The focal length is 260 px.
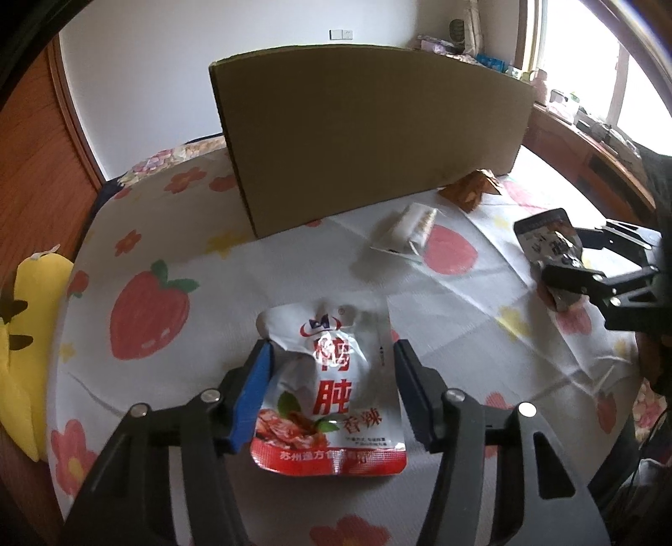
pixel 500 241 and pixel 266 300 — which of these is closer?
pixel 266 300

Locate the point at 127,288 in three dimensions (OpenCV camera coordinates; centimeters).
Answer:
(-16.3, 0.8, 15.5)

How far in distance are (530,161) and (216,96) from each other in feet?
1.405

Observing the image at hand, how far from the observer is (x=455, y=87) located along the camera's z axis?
5.22 inches

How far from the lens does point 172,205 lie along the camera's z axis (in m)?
0.218

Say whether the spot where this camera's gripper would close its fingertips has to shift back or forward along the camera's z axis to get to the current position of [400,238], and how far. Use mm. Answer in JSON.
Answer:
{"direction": "forward", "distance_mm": 31}

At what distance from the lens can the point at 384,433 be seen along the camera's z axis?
97 mm

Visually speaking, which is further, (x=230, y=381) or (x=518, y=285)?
(x=518, y=285)

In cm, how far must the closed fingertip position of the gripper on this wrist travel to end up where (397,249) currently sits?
7.3

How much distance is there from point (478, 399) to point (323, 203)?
15.9 centimetres

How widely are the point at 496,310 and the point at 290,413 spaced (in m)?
0.134

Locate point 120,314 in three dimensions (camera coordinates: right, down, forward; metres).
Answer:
(-0.158, 0.026, 0.141)

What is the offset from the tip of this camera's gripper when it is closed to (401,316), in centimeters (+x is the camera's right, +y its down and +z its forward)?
(3.8, -1.4, 1.0)

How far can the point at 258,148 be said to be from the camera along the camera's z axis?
12.6cm

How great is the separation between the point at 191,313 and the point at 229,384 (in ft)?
0.274

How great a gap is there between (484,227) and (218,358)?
0.709 ft

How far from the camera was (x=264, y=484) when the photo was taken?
8.7 centimetres

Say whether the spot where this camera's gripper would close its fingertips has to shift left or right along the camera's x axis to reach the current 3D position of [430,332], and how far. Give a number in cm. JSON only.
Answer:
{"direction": "right", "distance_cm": 5.3}

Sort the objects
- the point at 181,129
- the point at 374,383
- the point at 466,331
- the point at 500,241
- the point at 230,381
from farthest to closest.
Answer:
the point at 181,129 → the point at 500,241 → the point at 466,331 → the point at 374,383 → the point at 230,381

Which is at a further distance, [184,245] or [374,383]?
[184,245]

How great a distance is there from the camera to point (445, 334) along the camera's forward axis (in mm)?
132

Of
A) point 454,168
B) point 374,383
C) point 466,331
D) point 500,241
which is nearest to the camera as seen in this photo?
point 374,383

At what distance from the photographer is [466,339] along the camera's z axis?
0.129 m

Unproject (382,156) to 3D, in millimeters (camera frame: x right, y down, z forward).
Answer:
(34, -86, 165)

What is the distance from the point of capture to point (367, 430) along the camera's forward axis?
3.78 inches

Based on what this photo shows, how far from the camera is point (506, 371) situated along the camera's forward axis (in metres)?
0.115

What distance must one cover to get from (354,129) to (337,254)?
8.2 cm
